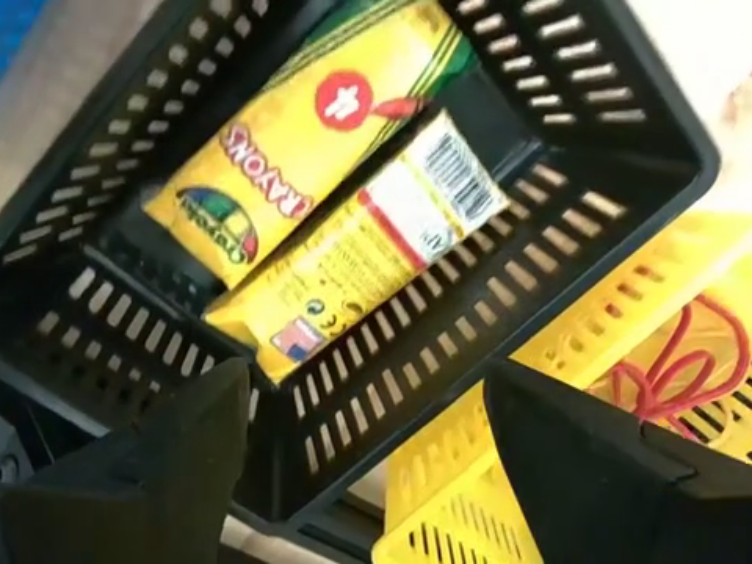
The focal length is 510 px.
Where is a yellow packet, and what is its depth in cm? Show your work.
Pixel: (430, 198)
Edges: (251, 346), (475, 158)
Size in pixels = sqrt((475 - 251)**2 + (346 - 158)**2) = 292 px
Physical size ~ 8.2 cm
Depth = focal length * physical size / size in pixels = 510 * 8.2 / 292 = 14.3 cm
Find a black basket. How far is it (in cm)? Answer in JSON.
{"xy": [582, 130], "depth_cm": 13.6}
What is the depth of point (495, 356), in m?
0.130
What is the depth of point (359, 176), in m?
0.141
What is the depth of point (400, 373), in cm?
14.8
